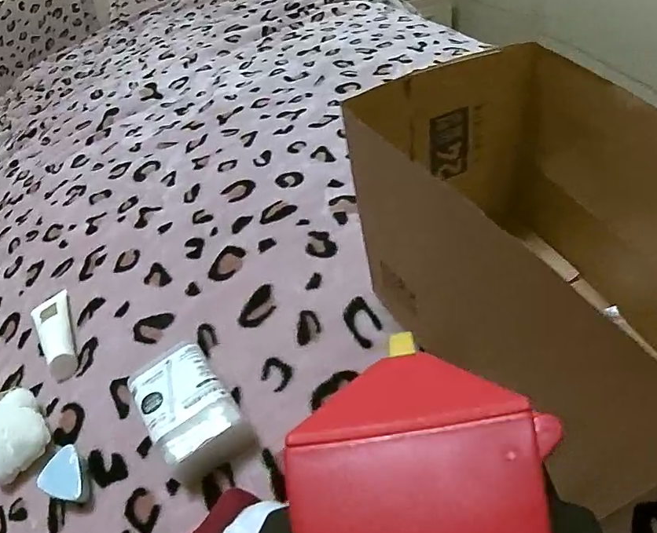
Prompt: Pick the farther one: the white tube near (55, 334) or the red house-shaped container near (424, 523).
Response: the white tube

Prompt: Estimate depth: the bed near (130, 185).
Response: 56.0 centimeters

Prompt: checking depth order, point (585, 78) or point (481, 44) nearer the camera?
Response: point (585, 78)

